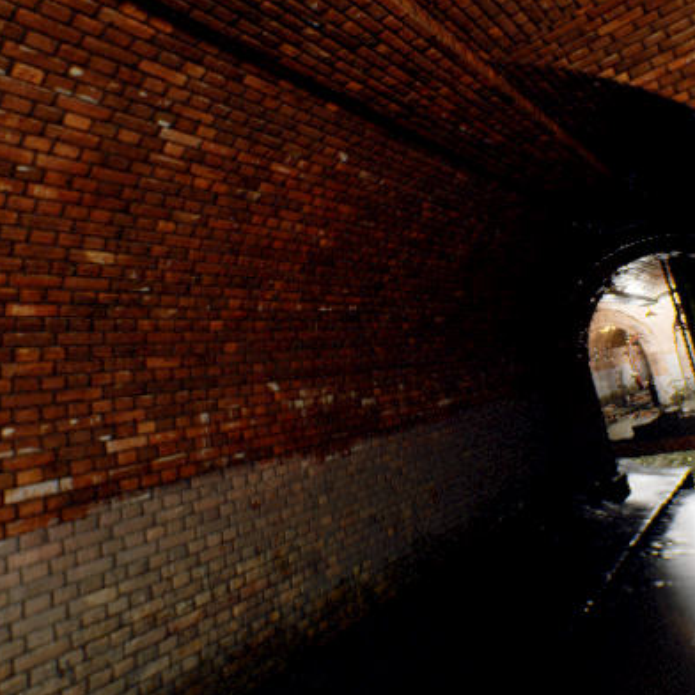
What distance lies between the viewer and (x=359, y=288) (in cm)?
604

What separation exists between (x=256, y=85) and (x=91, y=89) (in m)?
1.00

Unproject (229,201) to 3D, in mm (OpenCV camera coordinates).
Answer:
(-889, -1134, 4347)

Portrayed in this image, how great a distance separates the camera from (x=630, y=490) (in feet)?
33.9

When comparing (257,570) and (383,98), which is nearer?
(383,98)

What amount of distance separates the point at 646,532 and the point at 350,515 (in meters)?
5.14

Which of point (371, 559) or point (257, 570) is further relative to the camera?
point (371, 559)

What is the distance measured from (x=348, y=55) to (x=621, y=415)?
27514mm

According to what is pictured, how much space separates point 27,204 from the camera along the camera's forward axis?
342 cm

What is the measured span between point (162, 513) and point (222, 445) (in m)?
0.70

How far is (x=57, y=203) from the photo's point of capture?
11.6 ft

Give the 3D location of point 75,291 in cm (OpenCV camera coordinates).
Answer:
(-177, -38, 384)

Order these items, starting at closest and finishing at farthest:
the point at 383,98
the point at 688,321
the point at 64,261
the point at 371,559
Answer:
the point at 64,261 < the point at 383,98 < the point at 371,559 < the point at 688,321

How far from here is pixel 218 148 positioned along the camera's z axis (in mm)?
3958

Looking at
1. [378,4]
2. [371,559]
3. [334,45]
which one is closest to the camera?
[378,4]

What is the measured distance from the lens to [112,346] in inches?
162

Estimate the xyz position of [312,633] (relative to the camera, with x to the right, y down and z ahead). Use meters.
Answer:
(-0.27, 2.44, 5.13)

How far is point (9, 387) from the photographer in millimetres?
3636

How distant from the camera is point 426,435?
7093mm

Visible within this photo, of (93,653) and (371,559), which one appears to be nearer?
(93,653)

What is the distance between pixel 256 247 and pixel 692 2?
3.61 meters

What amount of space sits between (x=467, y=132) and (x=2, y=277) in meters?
3.60

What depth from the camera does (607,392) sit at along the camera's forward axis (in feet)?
98.1
